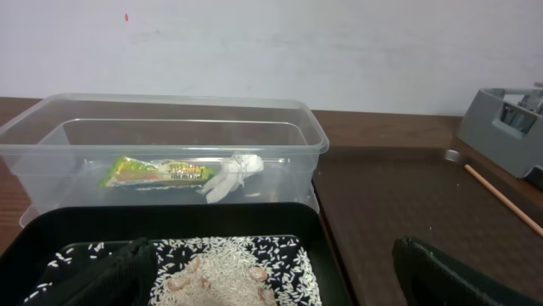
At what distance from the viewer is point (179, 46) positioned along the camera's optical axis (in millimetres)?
524

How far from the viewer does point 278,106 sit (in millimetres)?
378

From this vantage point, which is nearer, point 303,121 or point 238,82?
point 303,121

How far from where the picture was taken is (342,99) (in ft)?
2.010

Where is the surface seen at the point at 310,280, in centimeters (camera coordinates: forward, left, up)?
(25.7, -3.5, -11.9)

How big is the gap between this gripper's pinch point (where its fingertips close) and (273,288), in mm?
176

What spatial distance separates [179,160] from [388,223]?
25.2cm

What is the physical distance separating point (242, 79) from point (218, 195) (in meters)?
0.335

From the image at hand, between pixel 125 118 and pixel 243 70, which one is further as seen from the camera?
pixel 243 70

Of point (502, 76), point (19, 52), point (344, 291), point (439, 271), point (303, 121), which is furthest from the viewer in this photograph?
point (502, 76)

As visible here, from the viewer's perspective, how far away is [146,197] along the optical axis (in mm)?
283

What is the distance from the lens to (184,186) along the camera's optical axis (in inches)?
11.14

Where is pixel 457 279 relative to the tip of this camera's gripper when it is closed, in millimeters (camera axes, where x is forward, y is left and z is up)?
(-32, -44, 4)

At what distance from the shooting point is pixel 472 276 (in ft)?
0.209

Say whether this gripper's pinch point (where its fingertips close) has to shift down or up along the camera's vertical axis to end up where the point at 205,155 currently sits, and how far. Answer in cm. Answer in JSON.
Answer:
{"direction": "up", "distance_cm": 3.1}

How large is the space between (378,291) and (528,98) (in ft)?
1.863

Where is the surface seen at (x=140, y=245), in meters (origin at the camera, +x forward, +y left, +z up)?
(0.089, 0.043, -0.030)

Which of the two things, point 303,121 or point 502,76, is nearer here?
point 303,121

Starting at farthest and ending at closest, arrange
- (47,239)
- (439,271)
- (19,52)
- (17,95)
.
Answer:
(17,95) → (19,52) → (47,239) → (439,271)

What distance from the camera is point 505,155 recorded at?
47.2cm

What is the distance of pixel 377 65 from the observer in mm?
582

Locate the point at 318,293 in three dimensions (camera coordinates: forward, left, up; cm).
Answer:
(24.6, -4.0, -12.6)

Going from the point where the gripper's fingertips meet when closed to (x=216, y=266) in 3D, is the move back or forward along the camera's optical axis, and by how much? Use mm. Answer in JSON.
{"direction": "forward", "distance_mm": 167}

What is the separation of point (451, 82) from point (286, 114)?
46.6 cm

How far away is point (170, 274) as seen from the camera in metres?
0.251

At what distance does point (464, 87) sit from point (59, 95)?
0.761 m
